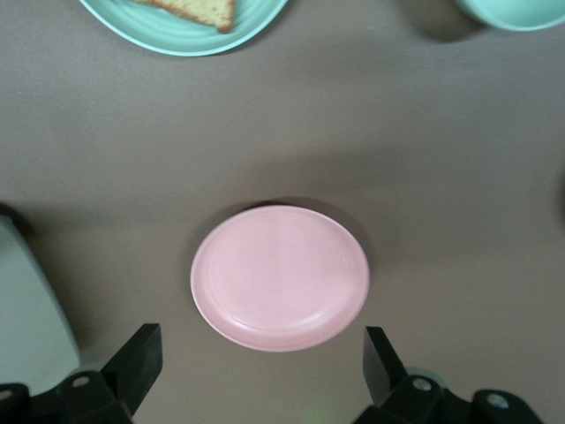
<question>distance camera point x=469, y=165
I need it in mm. Answer in JSON.</question>
<answer>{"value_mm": 361}</answer>
<question>Point x=393, y=242 — depth? I need it in mm. Answer in JSON.</question>
<answer>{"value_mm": 396}</answer>
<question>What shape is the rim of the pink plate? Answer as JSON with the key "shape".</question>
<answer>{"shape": "round"}</answer>
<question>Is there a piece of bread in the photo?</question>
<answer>Yes, there is a piece of bread at the top.</answer>
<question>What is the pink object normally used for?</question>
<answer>serving food</answer>
<question>Figure out whether point x=344, y=311 or point x=344, y=27 is nearer the camera. Answer in JSON.</question>
<answer>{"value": "point x=344, y=27"}</answer>
<question>How far back from the lens is the pink plate at x=280, y=276? I need it in mm. Answer in JSON.</question>
<answer>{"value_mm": 402}</answer>
